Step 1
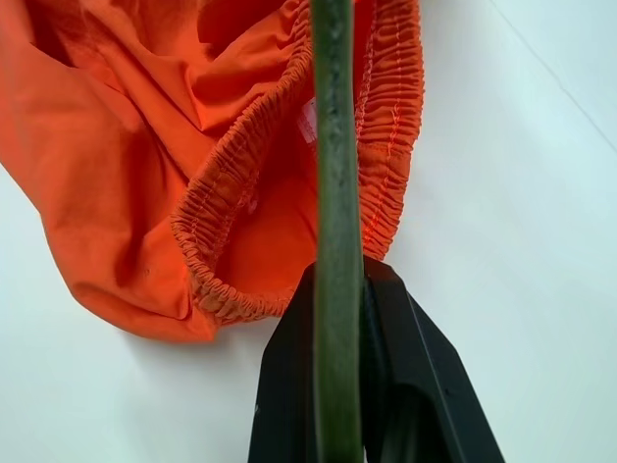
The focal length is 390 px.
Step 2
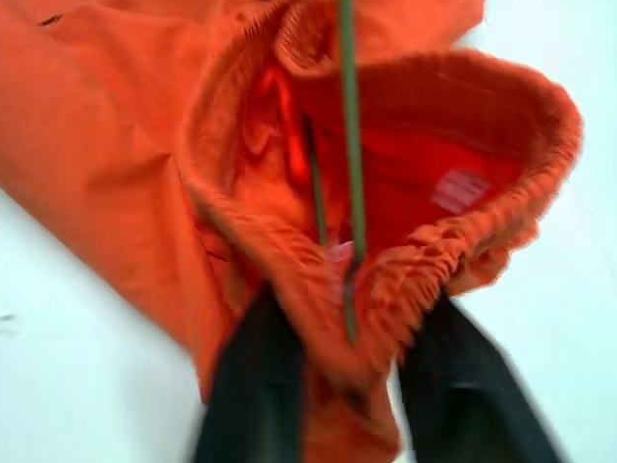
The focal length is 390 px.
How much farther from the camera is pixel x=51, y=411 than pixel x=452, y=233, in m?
0.081 m
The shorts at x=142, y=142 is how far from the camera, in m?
0.145 m
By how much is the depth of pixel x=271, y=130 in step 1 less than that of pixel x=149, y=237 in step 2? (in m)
0.022 m
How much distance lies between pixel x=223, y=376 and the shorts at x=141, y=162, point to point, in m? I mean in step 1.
0.090 m
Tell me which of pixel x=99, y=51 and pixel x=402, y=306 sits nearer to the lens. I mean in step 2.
pixel x=402, y=306
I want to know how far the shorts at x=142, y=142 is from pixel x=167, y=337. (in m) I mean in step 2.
0.082 m
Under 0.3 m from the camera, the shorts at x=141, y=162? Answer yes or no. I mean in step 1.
yes
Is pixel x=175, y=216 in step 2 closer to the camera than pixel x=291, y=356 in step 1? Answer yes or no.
no
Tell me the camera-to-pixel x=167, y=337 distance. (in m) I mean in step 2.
0.165 m
